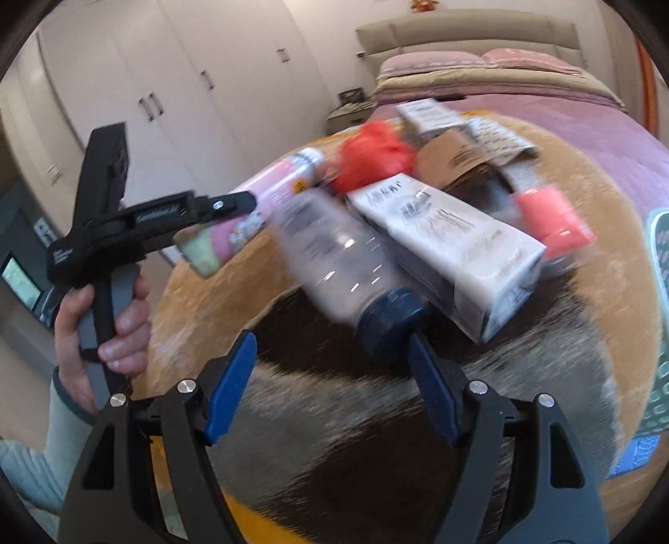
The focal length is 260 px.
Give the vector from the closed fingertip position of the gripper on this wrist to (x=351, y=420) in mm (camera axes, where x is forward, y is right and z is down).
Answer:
(-3, 9, 46)

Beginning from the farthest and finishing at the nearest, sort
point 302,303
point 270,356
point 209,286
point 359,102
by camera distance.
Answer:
point 359,102 → point 209,286 → point 302,303 → point 270,356

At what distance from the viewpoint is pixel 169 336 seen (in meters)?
0.24

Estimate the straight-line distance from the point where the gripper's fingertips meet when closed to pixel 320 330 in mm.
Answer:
47

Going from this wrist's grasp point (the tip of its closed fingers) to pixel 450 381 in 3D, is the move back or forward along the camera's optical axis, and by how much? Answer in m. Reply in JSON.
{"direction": "back", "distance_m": 0.052}

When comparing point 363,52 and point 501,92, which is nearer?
point 501,92

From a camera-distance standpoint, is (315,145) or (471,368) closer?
(471,368)

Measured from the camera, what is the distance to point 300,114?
1.69 meters

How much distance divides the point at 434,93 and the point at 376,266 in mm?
1485

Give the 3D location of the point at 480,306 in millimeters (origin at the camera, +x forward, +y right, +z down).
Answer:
(105, 68, 16)

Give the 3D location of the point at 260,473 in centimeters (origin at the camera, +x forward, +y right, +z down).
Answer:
(11.7, -4.5, 12.4)

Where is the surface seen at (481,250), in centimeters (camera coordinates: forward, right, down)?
(11.9, 7.7, -1.1)

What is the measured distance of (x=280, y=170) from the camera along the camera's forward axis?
22.9 cm

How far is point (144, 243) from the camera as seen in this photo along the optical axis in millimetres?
137

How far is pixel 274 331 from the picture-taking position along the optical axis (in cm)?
19.1

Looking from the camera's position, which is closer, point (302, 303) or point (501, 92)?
point (302, 303)

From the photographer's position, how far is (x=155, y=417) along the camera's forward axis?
0.06m

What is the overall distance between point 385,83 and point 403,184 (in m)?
1.49

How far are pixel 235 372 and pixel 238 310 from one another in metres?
0.14

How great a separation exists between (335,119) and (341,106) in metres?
0.30

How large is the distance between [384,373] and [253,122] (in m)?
1.58

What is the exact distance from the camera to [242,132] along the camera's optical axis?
4.040 ft

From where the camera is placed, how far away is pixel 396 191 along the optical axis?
18.2 cm

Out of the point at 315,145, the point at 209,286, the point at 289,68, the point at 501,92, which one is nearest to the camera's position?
the point at 209,286

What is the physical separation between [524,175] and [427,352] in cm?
21.4

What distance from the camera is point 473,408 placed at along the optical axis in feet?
0.21

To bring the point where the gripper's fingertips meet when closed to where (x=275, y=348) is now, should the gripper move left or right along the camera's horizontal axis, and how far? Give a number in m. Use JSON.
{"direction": "left", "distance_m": 0.044}
